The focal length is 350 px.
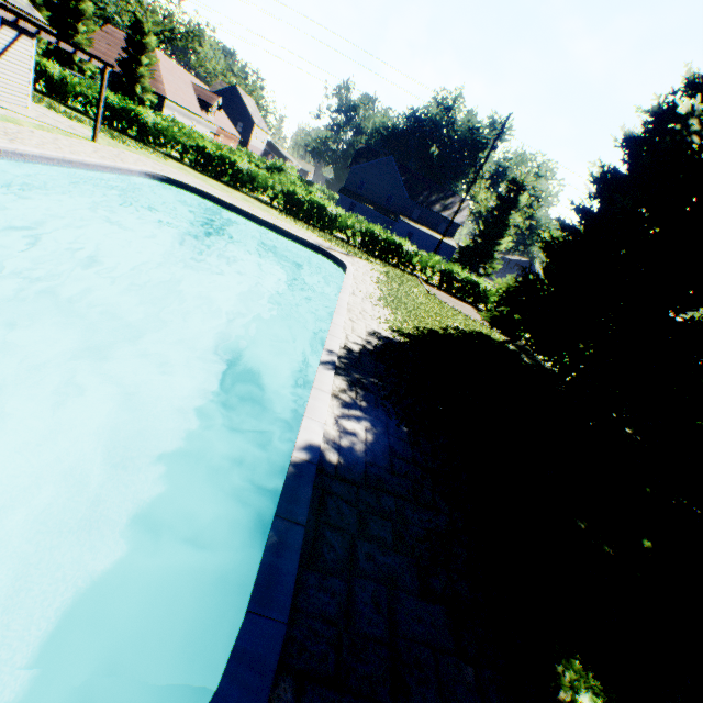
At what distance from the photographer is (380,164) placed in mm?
55750

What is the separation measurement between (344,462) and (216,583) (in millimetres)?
2336

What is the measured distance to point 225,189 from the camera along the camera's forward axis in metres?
21.6

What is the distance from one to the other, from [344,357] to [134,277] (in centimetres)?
922

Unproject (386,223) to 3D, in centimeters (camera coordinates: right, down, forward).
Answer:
(581, -2150, 5906)

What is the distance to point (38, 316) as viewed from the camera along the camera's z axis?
784 centimetres

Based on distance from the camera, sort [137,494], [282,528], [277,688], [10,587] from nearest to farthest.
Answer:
[277,688]
[282,528]
[10,587]
[137,494]

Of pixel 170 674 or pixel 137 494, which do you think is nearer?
pixel 170 674

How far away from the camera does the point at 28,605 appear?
3.58 m

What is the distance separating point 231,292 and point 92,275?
5.19m

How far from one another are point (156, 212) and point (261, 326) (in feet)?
29.8

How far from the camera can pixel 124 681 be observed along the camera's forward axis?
134 inches

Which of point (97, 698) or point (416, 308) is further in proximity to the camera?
point (416, 308)

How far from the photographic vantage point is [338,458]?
438 cm

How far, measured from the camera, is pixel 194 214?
17844 millimetres

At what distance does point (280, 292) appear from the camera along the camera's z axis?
61.9ft

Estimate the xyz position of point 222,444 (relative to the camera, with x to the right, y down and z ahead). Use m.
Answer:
(-2.51, 1.81, 6.85)

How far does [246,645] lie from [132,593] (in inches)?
107

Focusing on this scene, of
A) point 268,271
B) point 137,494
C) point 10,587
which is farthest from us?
point 268,271

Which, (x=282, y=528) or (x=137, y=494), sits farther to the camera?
(x=137, y=494)

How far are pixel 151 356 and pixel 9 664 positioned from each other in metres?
6.11

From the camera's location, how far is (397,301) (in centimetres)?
1413

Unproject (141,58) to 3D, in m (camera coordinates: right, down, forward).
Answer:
(-21.82, -30.37, 36.47)
